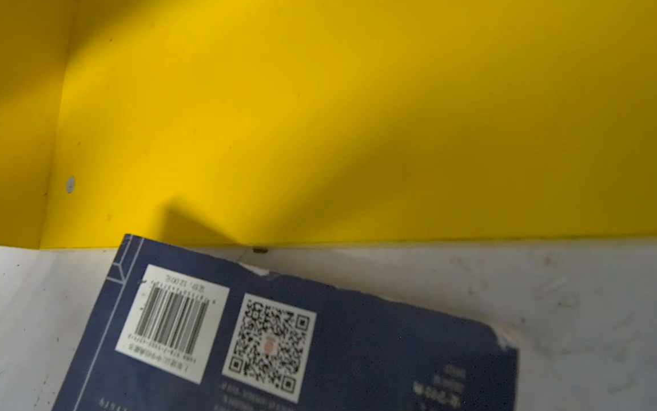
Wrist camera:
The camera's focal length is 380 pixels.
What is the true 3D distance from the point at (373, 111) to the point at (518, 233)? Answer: 5.0 centimeters
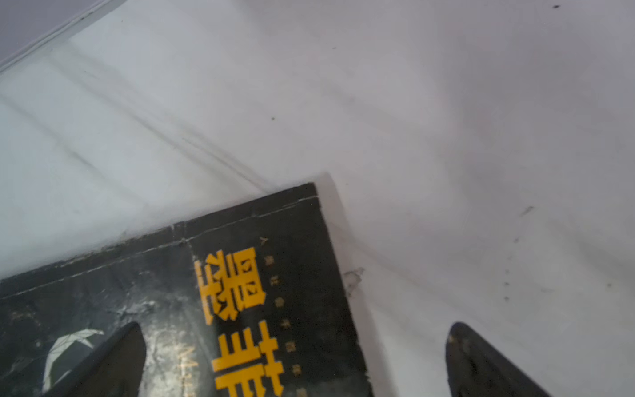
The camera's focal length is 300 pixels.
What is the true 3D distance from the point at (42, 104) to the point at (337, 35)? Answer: 15.9 centimeters
